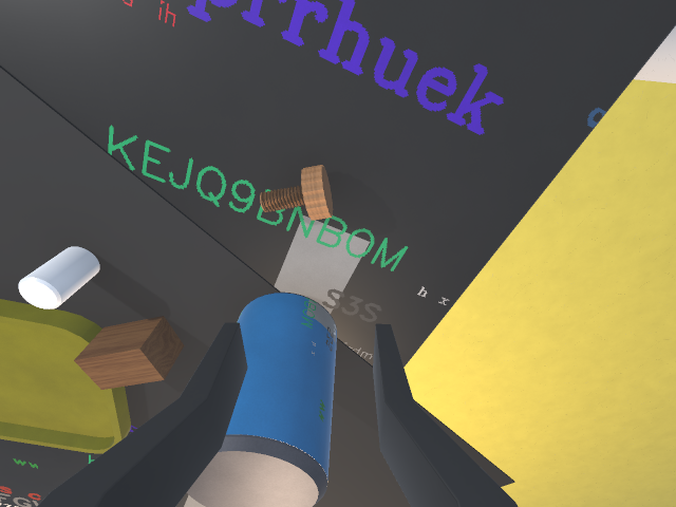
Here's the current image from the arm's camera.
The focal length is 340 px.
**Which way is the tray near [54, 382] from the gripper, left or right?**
left

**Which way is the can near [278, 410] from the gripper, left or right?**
left

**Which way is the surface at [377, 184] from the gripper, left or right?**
right

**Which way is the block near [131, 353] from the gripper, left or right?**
left

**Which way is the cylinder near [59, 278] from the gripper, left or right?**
left

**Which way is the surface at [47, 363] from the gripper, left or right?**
left

